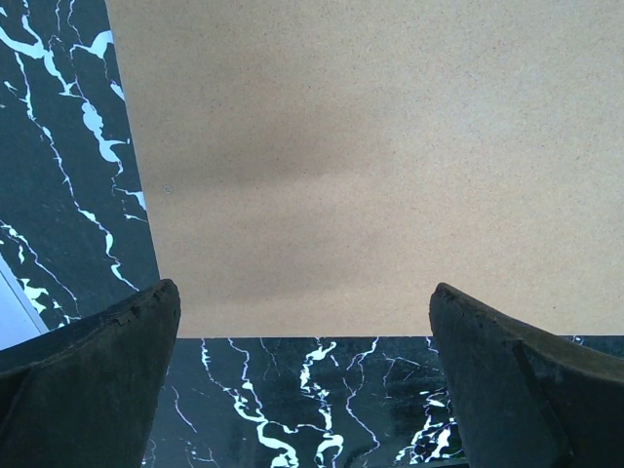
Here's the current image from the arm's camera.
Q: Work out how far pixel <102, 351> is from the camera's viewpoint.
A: 94 millimeters
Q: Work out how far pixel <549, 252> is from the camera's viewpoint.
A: 233 millimeters
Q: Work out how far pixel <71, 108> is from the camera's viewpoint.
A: 186 millimeters
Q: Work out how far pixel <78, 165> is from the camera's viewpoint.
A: 200 millimeters
